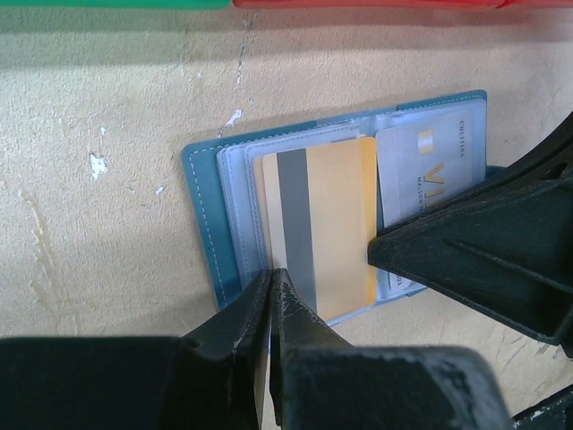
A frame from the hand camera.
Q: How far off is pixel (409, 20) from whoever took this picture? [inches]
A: 6.6 in
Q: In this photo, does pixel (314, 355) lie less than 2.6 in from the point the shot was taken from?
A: yep
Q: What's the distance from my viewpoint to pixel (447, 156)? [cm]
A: 17.8 cm
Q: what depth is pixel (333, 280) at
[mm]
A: 163 mm
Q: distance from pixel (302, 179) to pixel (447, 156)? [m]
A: 0.083 m
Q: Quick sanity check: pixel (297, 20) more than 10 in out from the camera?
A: nope
